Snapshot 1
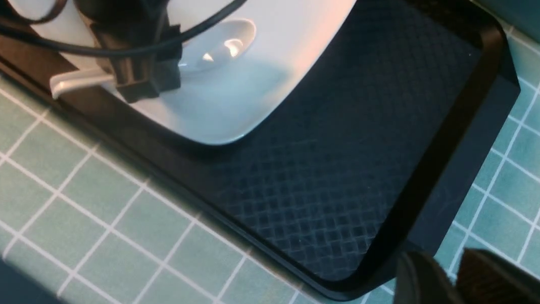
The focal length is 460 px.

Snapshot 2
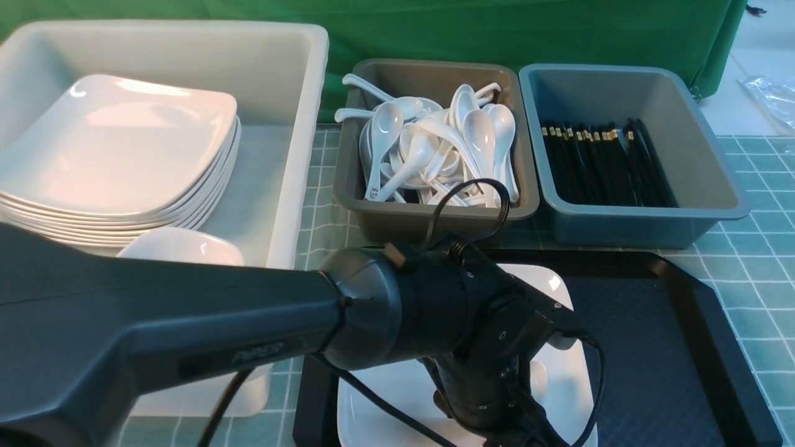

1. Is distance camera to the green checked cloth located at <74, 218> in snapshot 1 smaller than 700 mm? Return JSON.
{"estimate": true}
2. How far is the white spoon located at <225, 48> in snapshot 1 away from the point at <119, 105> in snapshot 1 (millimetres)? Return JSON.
{"estimate_mm": 96}
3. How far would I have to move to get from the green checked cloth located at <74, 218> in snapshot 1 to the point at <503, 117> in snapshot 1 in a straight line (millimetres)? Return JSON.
{"estimate_mm": 349}
